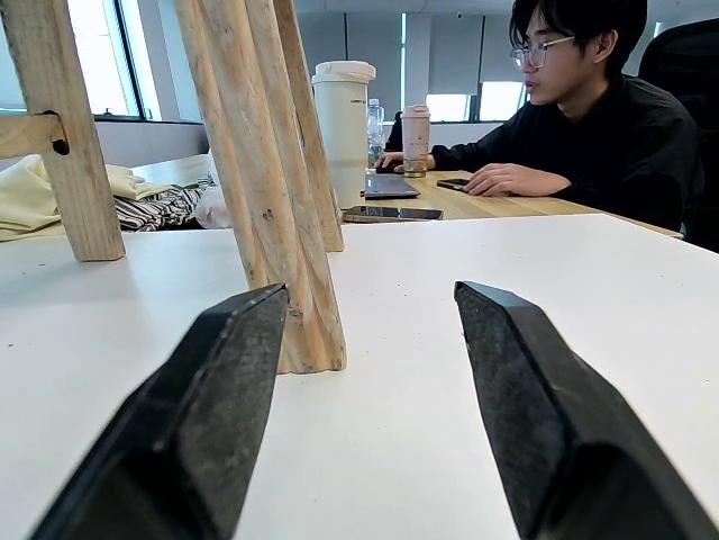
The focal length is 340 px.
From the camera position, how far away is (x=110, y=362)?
0.179 metres

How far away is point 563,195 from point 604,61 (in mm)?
284

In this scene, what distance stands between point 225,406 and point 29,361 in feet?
0.632

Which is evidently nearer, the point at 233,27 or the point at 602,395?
the point at 602,395

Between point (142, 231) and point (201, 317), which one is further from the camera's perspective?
point (142, 231)

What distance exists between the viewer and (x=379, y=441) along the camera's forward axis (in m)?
0.135

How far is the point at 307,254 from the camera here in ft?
0.516

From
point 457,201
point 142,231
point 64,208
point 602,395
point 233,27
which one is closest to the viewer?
point 602,395

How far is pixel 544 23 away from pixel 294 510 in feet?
2.960

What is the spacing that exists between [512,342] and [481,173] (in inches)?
30.26

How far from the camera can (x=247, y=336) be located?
0.074 m

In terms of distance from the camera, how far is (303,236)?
15.5cm

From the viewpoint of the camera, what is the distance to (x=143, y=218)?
1.500 ft

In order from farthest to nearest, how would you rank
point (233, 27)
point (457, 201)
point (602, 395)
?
point (457, 201)
point (233, 27)
point (602, 395)

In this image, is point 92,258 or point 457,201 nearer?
point 92,258

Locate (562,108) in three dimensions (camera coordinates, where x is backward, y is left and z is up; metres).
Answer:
(-0.778, -0.447, 0.395)

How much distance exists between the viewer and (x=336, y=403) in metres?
0.153

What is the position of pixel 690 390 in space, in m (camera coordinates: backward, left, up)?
(-0.161, -0.155, -0.052)

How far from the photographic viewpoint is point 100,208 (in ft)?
0.988

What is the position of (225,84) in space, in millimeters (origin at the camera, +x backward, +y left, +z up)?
(-132, 54, 76)

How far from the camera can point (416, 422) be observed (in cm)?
14.4

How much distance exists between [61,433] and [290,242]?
12.1 cm

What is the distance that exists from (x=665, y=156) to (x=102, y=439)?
831 millimetres
